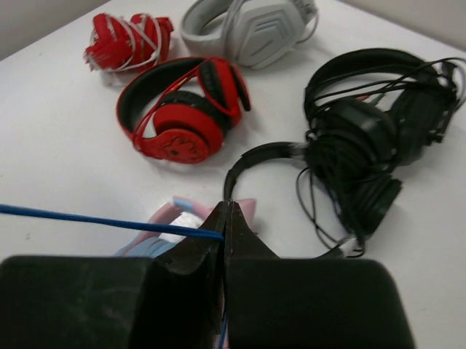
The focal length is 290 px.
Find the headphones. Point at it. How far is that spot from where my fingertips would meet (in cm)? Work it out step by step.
Where the fingertips would meet: pixel (228, 209), depth ≈ 14.9 cm
Headphones: pixel (193, 123), depth ≈ 30.7 cm
Ahead = object depth - fingertip depth = 30.7 - 14.9 = 15.8 cm
Right of the fingertips ≈ -4.4 cm
Down from the fingertips ≈ -7.2 cm
Straight-line distance = √(ahead² + right² + down²) = √(15.8² + (-4.4)² + (-7.2)²) = 17.9 cm
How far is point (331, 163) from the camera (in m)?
0.272
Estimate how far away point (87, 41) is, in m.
0.537
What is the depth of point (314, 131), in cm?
31.5
